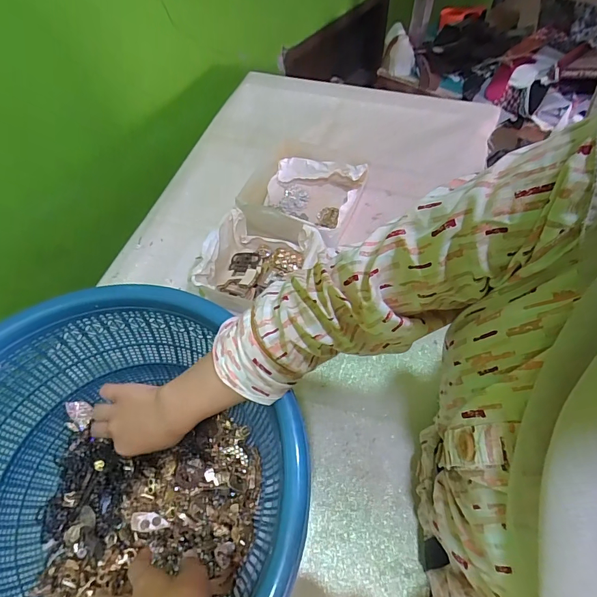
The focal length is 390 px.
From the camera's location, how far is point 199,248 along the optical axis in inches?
28.65

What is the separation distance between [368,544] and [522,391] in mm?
340

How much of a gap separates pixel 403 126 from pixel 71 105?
3.046ft

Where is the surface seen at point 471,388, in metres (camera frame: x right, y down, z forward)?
(0.114, 0.059, 0.255)

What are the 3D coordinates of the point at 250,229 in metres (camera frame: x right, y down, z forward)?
(-0.088, -0.127, 0.709)

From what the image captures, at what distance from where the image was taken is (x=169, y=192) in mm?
798

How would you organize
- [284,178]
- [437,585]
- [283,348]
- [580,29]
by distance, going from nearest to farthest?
[283,348], [437,585], [284,178], [580,29]

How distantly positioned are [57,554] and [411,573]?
0.41m

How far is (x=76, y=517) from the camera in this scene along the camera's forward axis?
0.46 meters

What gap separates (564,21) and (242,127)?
3.768 feet

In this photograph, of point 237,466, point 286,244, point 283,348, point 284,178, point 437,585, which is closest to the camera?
point 283,348

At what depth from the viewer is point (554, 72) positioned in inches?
40.35

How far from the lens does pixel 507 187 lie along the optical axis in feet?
0.72

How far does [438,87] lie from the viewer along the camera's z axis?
3.795 feet

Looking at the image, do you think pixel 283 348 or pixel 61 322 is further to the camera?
pixel 61 322

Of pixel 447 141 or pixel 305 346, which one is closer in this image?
pixel 305 346

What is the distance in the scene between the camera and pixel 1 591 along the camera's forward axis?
39.8cm

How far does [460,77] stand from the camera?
116.1 centimetres

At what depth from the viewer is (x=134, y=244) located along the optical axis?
0.71 metres

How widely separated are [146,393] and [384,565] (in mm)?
334

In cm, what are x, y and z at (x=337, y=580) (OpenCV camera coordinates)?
(4.5, 32.0, 43.8)

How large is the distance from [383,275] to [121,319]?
1.062 ft
